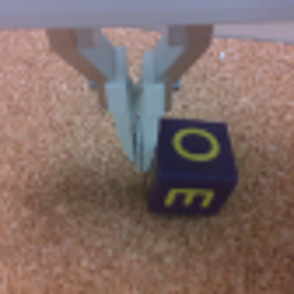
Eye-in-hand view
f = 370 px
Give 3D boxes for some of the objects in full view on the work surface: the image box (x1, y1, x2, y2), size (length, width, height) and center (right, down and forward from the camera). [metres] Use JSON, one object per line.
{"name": "dark purple cube", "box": [147, 119, 238, 217], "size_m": [0.039, 0.034, 0.038], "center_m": [0.021, 0.012, 0.180]}

